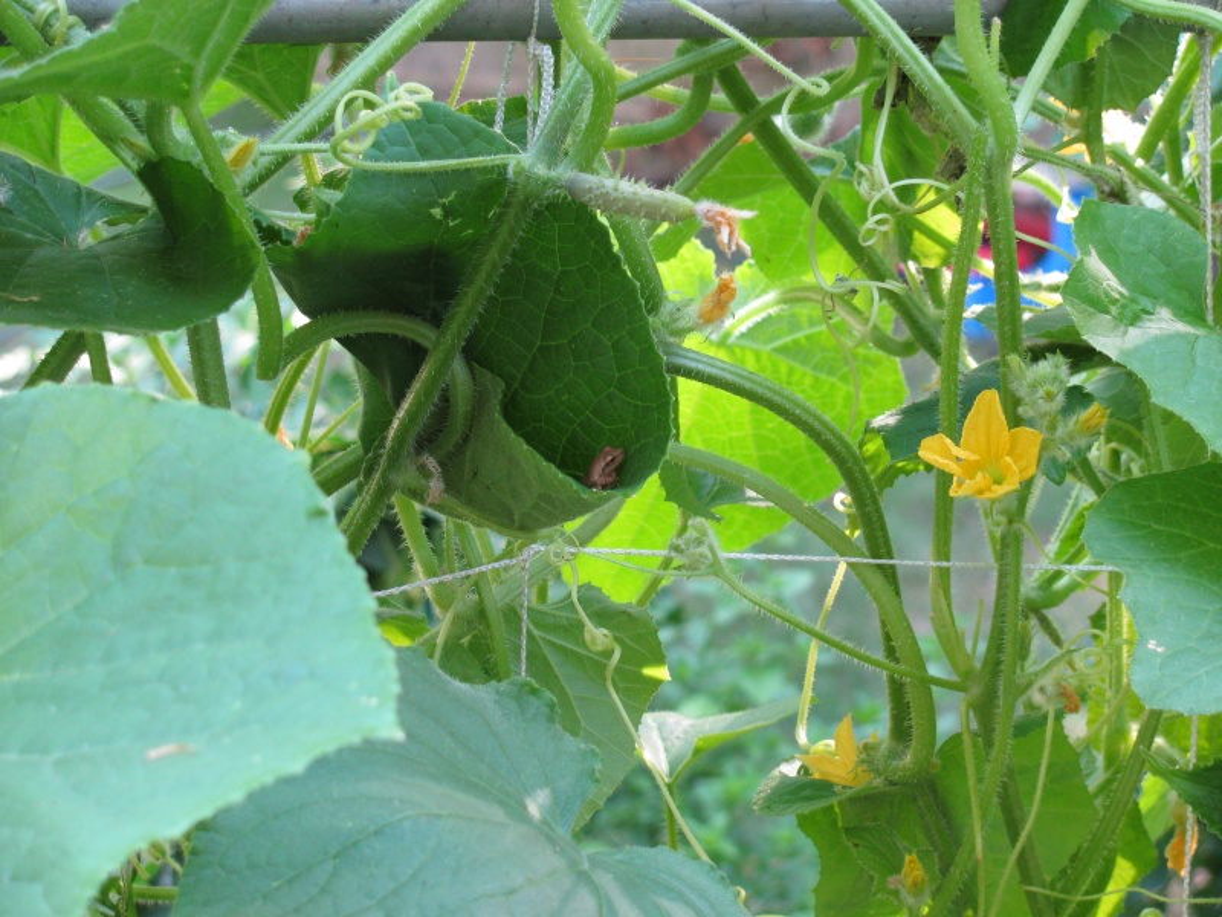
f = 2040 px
1. Looking at the large green leaf seen at [518, 330], how wide is it? Use a full sentence.
In reality, the large green leaf seen at [518, 330] is 5.3 inches wide.
2. What's the actual width across the hairy stem seen at [434, 372]? Use a full sentence.
To grasp the hairy stem seen at [434, 372], the gripper must open about 0.3 inches.
3. How far away does the white string seen at [733, 557] sit from the point where this was shot? Use a full sentence.
The z-distance from the camera to the white string seen at [733, 557] is 27.9 inches.
